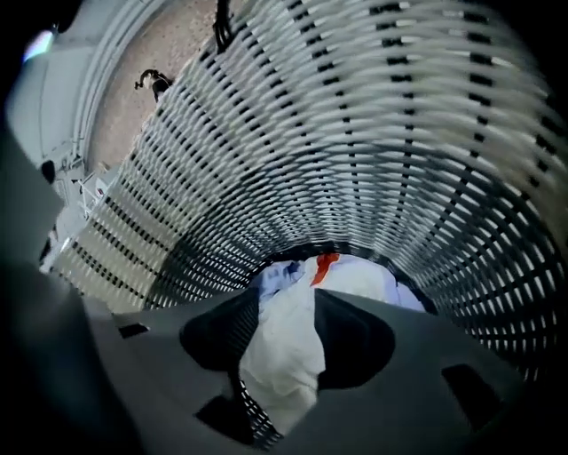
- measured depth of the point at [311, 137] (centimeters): 10.6
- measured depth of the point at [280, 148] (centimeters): 12.6
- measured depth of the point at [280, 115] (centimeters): 10.0
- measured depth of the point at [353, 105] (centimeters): 6.7
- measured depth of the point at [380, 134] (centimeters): 7.1
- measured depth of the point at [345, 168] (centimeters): 11.4
